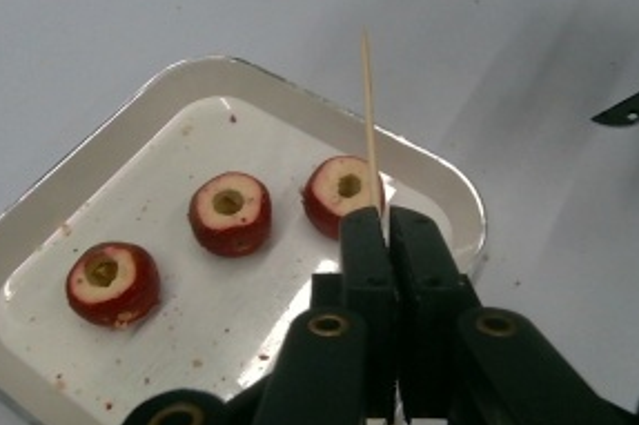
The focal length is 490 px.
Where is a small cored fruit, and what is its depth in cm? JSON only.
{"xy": [112, 281], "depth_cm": 15.8}
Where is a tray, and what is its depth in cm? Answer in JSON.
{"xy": [217, 116], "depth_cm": 21.5}
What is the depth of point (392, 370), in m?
0.078
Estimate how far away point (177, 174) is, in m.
0.199
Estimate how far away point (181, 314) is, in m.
0.171
